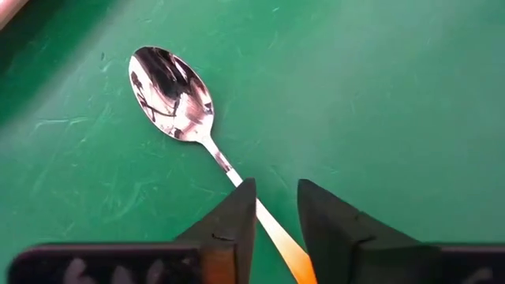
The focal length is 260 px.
If the box drawn around the spoon at (170, 90) is expanded until it covers the orange handle at (275, 236) too, which vertical edge of the box stays where it was, the left or right one?
left
Would pushing the spoon at (170, 90) toward the orange handle at (275, 236) send it rightward in this image?
yes
